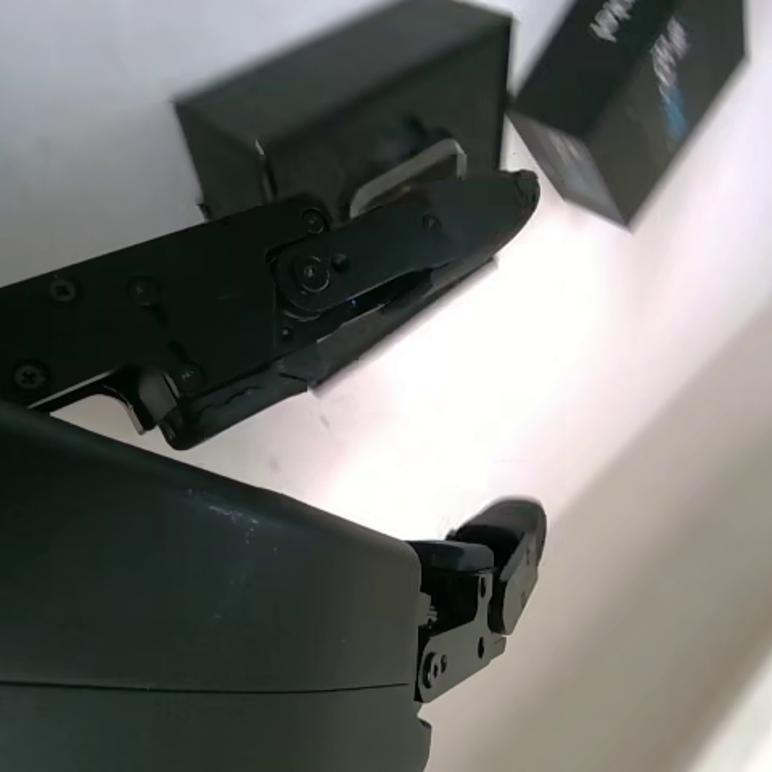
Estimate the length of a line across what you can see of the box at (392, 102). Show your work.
True size: about 8.8 cm
Opposite edges: (198, 171), (507, 63)
Size in the image = sqrt((507 - 198)^2 + (171 - 63)^2) = 327 px
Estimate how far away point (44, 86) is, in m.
0.134
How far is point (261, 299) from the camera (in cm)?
8.9
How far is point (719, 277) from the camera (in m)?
0.615
